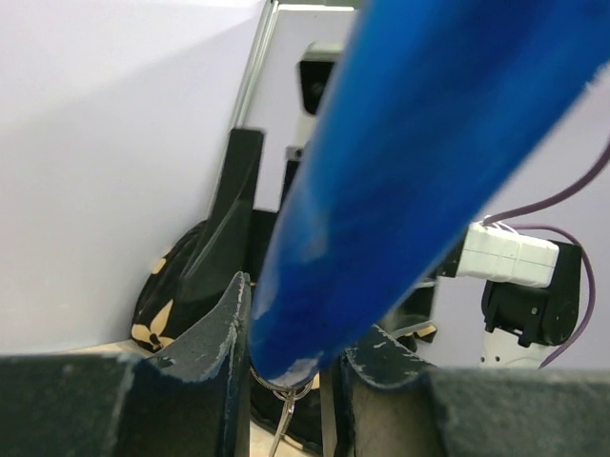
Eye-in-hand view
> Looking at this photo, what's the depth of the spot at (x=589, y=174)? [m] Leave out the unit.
0.781
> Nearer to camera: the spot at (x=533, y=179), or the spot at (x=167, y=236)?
spot at (x=533, y=179)
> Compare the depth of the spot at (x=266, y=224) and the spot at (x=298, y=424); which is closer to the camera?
spot at (x=266, y=224)
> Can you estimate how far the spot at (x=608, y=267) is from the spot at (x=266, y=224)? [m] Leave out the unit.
0.751
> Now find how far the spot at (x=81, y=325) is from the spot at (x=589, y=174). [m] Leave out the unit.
1.064
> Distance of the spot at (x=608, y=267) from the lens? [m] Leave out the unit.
0.757
